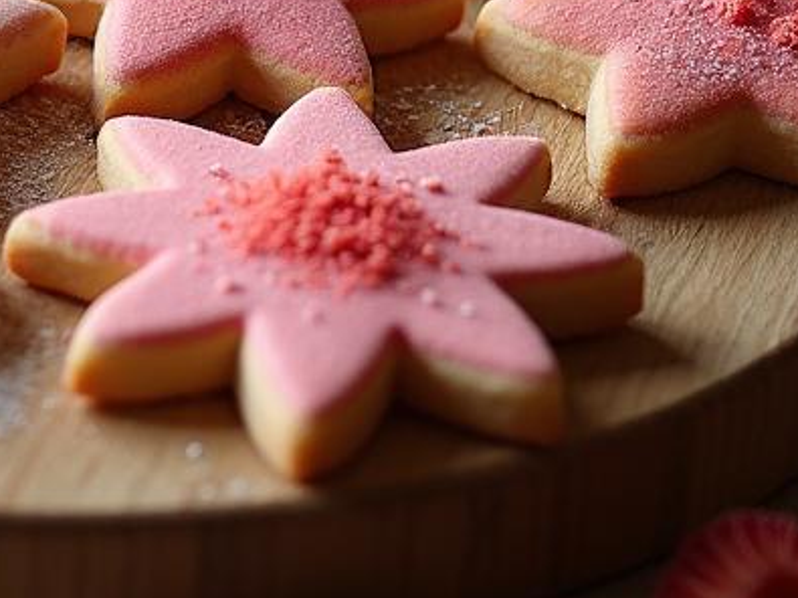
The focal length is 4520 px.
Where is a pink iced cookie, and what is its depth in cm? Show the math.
Location: (328, 281)
Edges: (5, 249), (637, 306)
Span in pixels = √((637 − 5)² + (306 − 249)²) = 635 px
Real span ≈ 8.9 cm
Distance from the camera = focal length × real span ÷ span in pixels = 4520 × 8.9 ÷ 635 = 63.4 cm
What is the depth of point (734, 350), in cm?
63.6
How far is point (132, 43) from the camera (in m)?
0.676
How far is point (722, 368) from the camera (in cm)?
63.3
